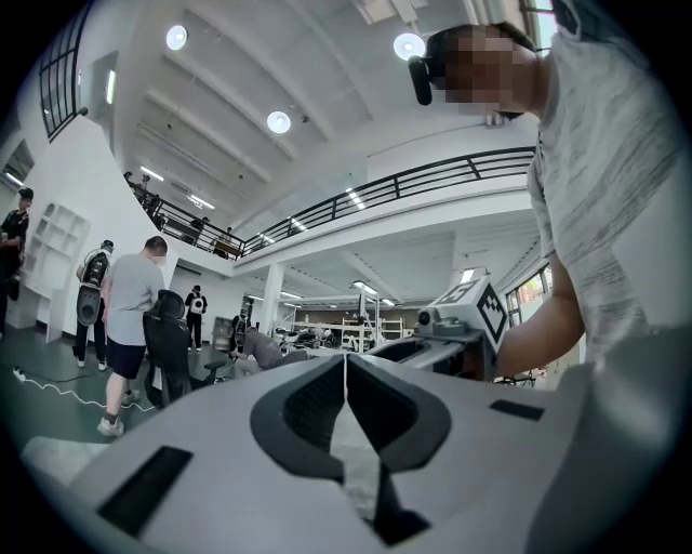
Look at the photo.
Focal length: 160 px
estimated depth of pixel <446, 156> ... 233.5 centimetres
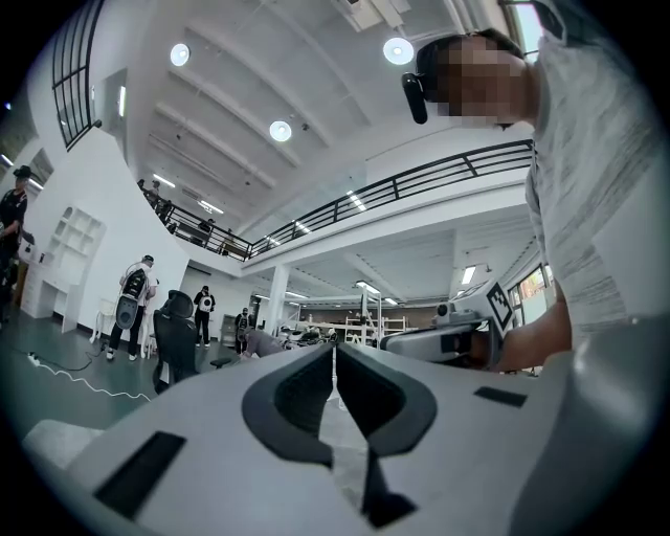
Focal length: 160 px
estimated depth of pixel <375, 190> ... 293.2 centimetres
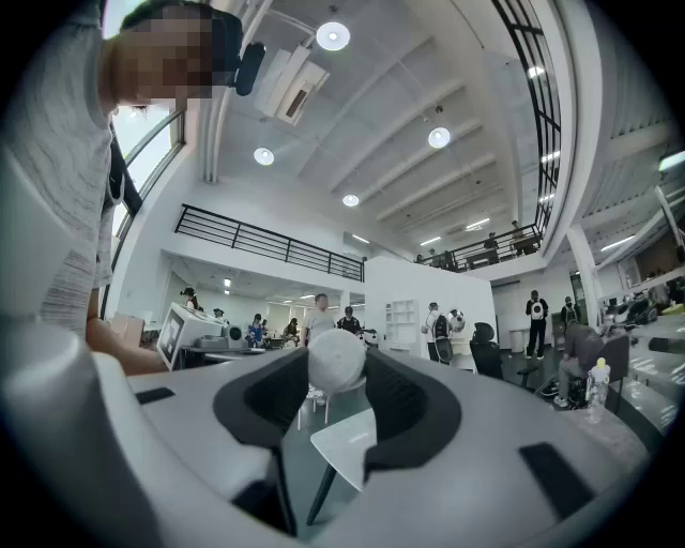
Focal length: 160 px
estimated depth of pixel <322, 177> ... 538.4 centimetres
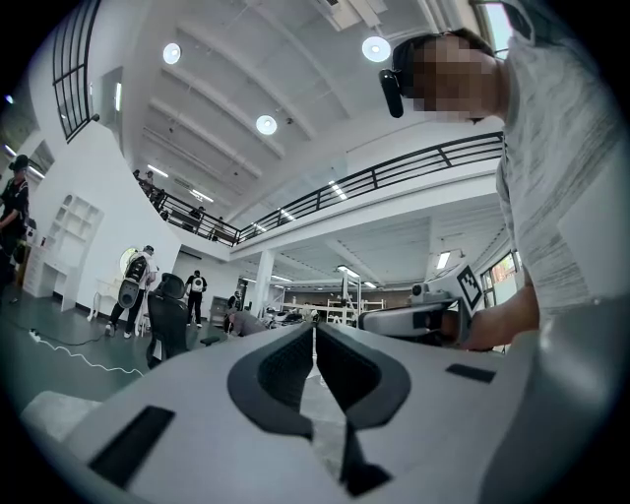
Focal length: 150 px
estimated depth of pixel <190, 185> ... 546.1 centimetres
